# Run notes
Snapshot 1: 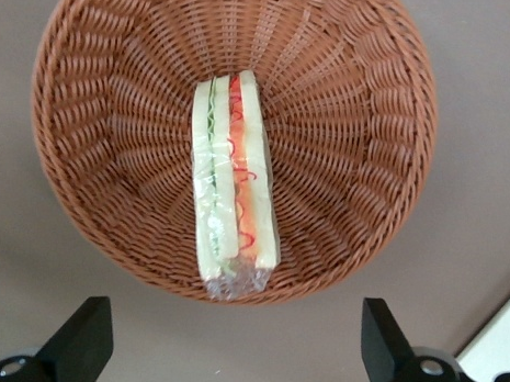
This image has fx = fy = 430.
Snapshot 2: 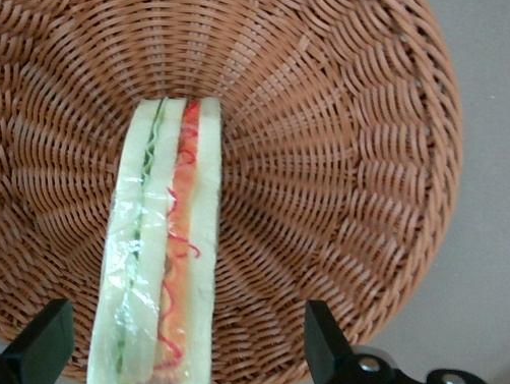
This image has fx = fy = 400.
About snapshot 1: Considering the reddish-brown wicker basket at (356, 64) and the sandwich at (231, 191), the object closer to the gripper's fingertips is the sandwich.
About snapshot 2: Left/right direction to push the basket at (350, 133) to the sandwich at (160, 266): left.
